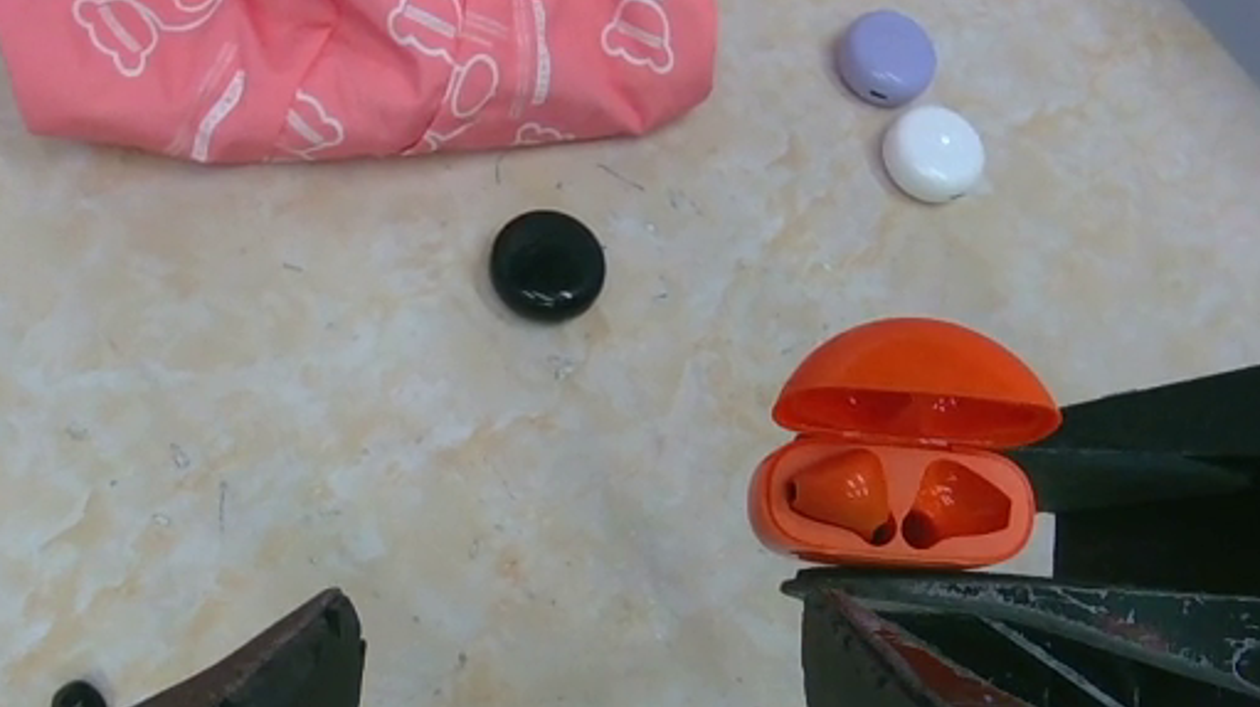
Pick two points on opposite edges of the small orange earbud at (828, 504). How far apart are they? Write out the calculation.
True size ≈ 1.6 cm
Edges: (797, 510), (887, 493)
Apparent size = √((887 - 797)² + (510 - 493)²) = 92 px
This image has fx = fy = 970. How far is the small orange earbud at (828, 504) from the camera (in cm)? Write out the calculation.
Depth = focal length × true size / apparent size = 970 × 1.6 / 92 = 16.9 cm
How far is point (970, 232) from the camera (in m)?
0.468
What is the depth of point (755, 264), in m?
0.437
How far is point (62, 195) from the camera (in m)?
0.384
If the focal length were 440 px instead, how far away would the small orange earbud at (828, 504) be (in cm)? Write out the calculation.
Depth = focal length × true size / apparent size = 440 × 1.6 / 92 = 7.7 cm
